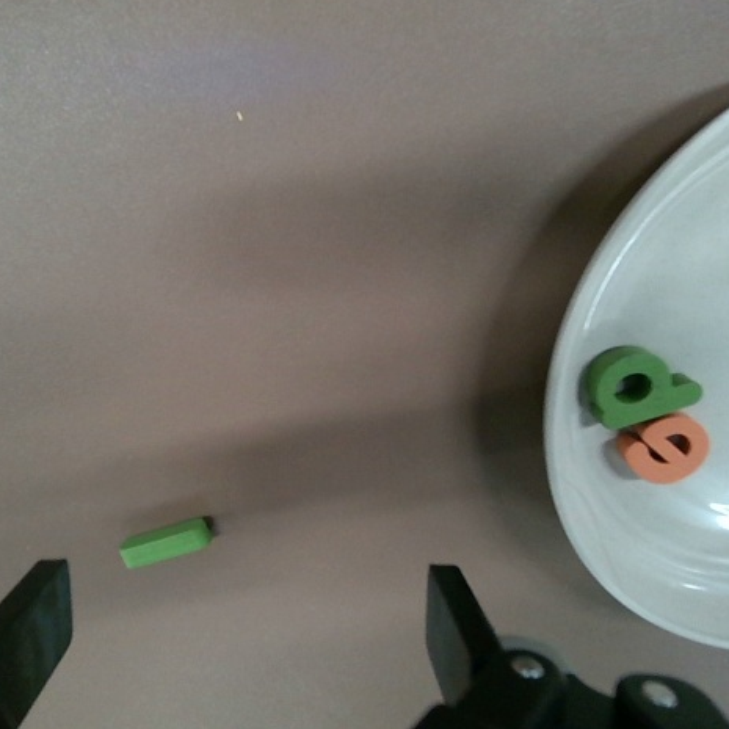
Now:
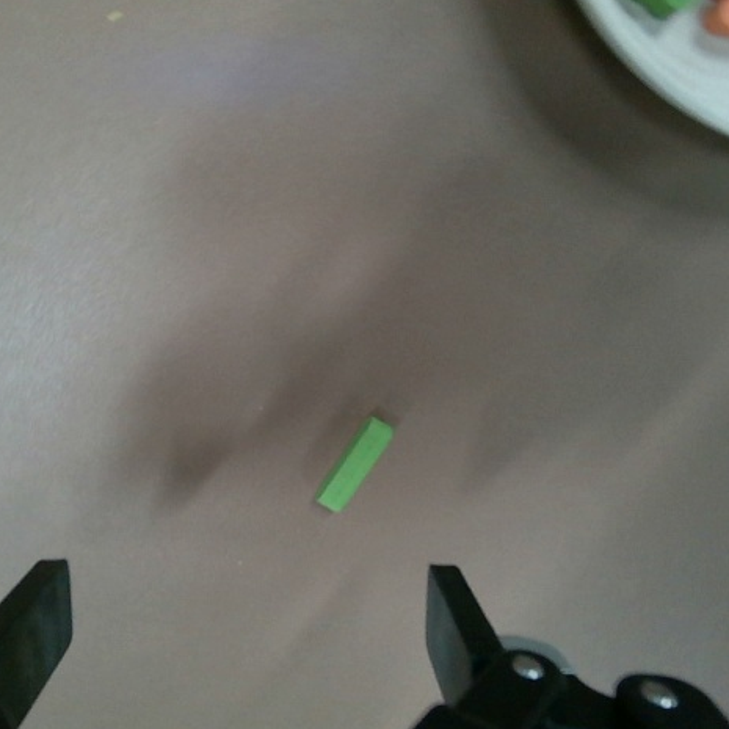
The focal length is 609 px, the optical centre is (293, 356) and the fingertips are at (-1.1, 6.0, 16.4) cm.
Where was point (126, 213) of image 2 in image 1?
[129, 251]
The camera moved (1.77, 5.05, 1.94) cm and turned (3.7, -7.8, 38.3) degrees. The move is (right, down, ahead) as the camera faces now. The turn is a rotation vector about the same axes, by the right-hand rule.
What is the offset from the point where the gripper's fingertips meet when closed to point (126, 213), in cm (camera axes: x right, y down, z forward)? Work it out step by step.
Same point in image 1: (129, 251)
Lens distortion: small
Corrected for the turn = (129, 251) rotated by (-3.7, 7.8, -38.3) degrees = (194, 384)
Disparity in y = 384 - 213 = 171 px
Pixels from centre = 384 - 356 = 28 px
Depth = (focal length * move down - pixels from centre * move ahead) / disparity = (609 * 5.05 - 28 * 1.94) / 171 = (3075.45 - 54.32) / 171 = 3021.13 / 171 = 17.7 cm
Right of the camera = (x - centre x) * depth / focal length = (126 - 293) * 17.7 / 609 = -4.9 cm
Down from the camera = (y - centre y) * depth / focal length = (213 - 356) * 17.7 / 609 = -4.2 cm
From the fingertips = (right, down, depth) - fingertips = (-4.9, -4.2, 17.7) - (-1.1, 6.0, 16.4) = (-3.8, -10.2, 1.3) cm
If I closed now, would that point be between the fingertips? no
